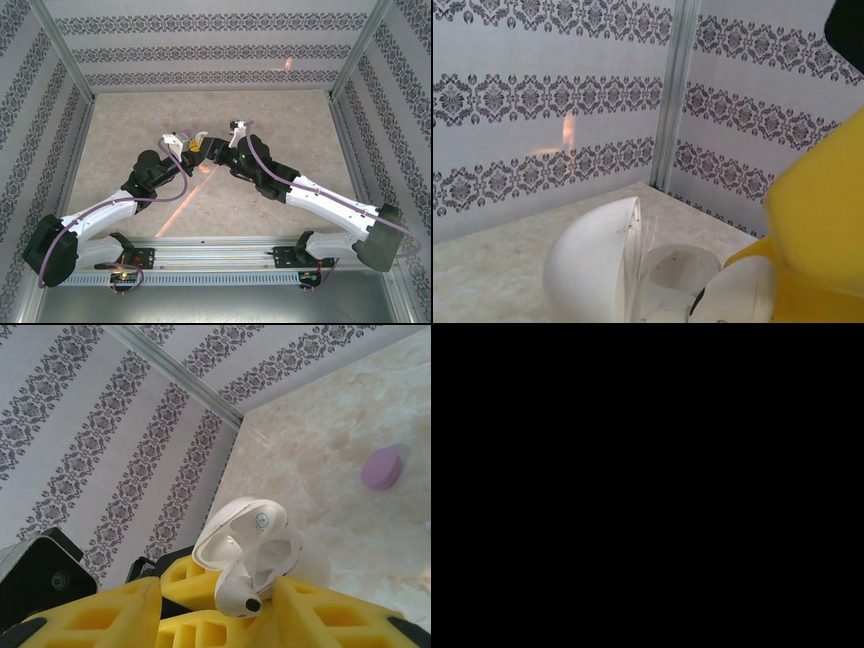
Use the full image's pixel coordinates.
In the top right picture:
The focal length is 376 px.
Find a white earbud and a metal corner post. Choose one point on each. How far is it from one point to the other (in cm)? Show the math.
White earbud: at (738, 297), depth: about 7.3 cm
Metal corner post: at (675, 81), depth: about 82.4 cm
Difference in the image plane: about 29.8 cm
Depth difference = 82.4 - 7.3 = 75.1 cm
Total distance = sqrt(difference in the image plane^2 + depth difference^2) = sqrt(29.8^2 + 75.1^2) = 80.8 cm
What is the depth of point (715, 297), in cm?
7.5
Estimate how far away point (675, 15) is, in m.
0.774
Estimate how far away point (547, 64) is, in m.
0.598
